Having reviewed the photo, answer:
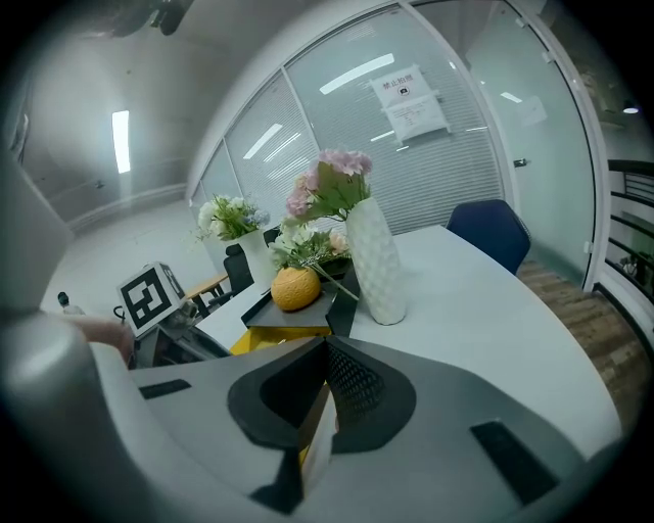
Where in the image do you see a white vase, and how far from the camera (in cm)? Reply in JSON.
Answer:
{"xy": [378, 259], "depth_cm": 20.7}

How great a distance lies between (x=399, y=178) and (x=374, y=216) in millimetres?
884

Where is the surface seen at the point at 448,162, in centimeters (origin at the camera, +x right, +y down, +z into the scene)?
(70.4, -57.2, 66.8)

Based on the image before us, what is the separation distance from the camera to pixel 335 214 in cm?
22.1

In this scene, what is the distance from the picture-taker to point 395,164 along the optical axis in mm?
824

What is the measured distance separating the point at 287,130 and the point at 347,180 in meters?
1.36

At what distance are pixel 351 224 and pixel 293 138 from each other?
1.32m

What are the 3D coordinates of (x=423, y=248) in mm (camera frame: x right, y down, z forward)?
(334, -43, 482)

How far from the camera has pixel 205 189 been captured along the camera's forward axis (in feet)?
7.01

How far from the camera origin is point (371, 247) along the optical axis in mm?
204

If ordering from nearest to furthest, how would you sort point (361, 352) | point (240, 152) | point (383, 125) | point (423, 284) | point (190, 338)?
point (361, 352) → point (190, 338) → point (423, 284) → point (383, 125) → point (240, 152)

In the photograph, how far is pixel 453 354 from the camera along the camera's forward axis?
0.473 feet

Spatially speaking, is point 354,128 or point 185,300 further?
point 354,128

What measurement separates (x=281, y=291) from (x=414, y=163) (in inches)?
40.10

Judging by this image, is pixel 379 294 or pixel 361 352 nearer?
pixel 361 352

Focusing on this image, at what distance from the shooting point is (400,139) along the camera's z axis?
741mm

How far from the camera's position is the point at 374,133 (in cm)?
79.5

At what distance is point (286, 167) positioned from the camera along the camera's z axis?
1210 mm
